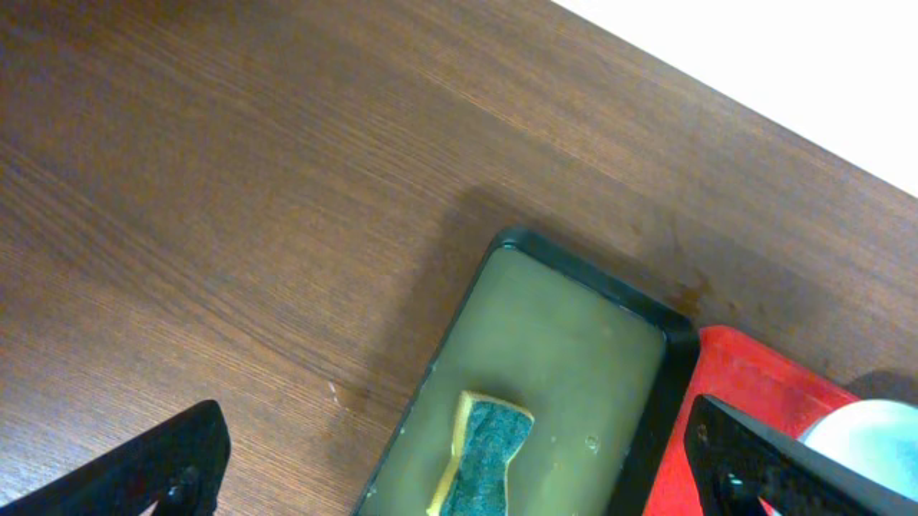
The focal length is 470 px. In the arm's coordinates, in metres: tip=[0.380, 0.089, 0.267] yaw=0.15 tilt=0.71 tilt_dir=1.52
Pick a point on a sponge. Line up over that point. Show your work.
Sponge: pixel (492, 427)
Going straight down, the gripper lands at: (400, 385)
Offset right in the image ≈ 0.067 m
Offset up in the image ≈ -0.029 m
Image right, in the arm's axes = (cos(yaw), sin(yaw)) = (cos(0.15), sin(0.15)) = (0.989, 0.149)
Image up, in the arm's axes = (-sin(yaw), cos(yaw)) = (-0.149, 0.989)
Move = offset right × image right + offset up × image up = 0.067 × (0.989, 0.149) + (-0.029) × (-0.149, 0.989) = (0.071, -0.019) m
New position = tip + move = (0.380, 0.089) + (0.071, -0.019) = (0.451, 0.070) m
Length of the move = √(0.071² + (-0.019)²) = 0.073 m
Lined up before the move (within 0.02 m)? 0.073 ≥ 0.02, so no
